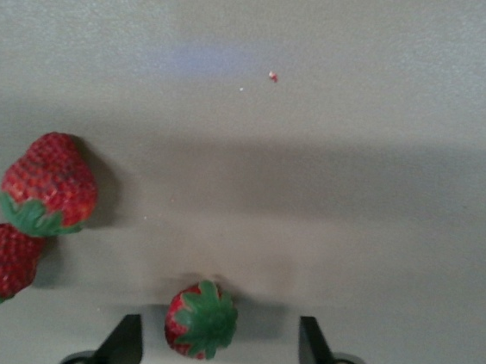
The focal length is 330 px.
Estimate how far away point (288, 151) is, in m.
0.133
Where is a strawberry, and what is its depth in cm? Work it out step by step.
Location: (48, 195)
Endpoints: (25, 154), (71, 232)
Apparent span = sqrt((71 - 25)^2 + (232 - 154)^2) = 91 px
Real span: about 3.3 cm
Depth = focal length * real span / apparent span = 330 * 3.3 / 91 = 12.0 cm
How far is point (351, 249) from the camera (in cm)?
14.6
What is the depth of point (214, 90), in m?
0.126
